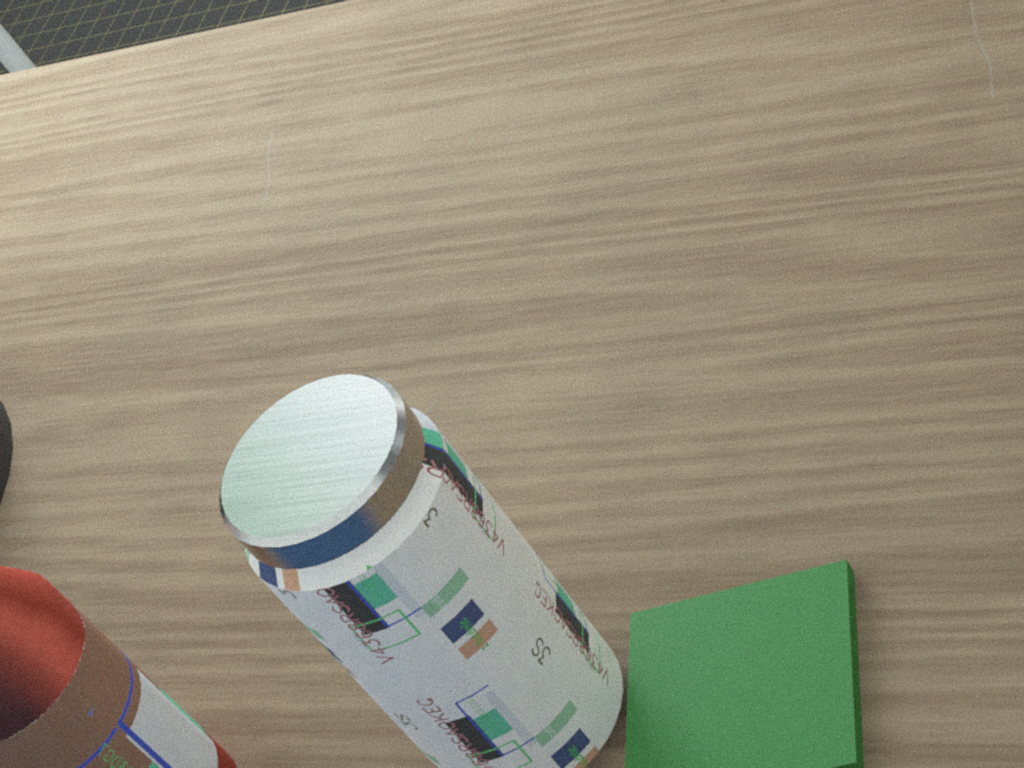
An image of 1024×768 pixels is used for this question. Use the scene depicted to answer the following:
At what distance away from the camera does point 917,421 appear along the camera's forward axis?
0.737 meters

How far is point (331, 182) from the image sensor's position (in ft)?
3.268

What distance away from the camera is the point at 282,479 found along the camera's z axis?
2.082 ft

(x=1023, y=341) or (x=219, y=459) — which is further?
(x=219, y=459)

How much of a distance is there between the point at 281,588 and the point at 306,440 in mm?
44

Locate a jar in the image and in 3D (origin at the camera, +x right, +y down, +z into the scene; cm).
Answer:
[418,580], at (-2.7, 5.7, 63.2)

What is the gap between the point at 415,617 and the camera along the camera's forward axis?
0.639 meters

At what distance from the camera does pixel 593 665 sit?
69.8cm

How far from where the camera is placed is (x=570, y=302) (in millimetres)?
862

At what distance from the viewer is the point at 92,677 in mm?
714

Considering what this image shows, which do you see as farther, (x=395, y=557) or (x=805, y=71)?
(x=805, y=71)

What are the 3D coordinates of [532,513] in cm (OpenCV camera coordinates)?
(0.7, 4.7, 79.6)

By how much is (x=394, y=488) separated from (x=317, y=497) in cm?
2.2

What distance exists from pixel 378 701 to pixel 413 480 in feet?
0.298

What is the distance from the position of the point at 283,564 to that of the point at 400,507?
3.7cm

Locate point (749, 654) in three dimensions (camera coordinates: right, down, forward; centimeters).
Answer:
(7.6, 8.6, 69.7)

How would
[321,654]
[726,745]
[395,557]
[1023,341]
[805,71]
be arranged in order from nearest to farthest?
[395,557]
[726,745]
[1023,341]
[321,654]
[805,71]

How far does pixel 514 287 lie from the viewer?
0.885 metres
